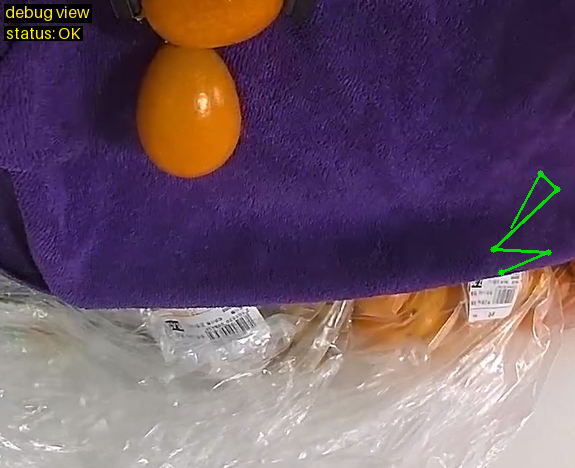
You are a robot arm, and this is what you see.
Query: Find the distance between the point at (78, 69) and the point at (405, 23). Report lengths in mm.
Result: 103 millimetres
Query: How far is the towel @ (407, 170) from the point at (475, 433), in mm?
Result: 205 millimetres
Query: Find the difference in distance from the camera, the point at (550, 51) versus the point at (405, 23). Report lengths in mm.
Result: 22 millimetres
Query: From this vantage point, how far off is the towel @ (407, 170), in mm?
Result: 197 millimetres
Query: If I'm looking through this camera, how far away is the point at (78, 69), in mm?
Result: 124 millimetres
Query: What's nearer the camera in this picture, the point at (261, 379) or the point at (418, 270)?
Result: the point at (418, 270)
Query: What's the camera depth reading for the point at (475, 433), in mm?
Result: 287 millimetres
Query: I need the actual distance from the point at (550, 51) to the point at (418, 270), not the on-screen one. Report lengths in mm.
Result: 113 millimetres
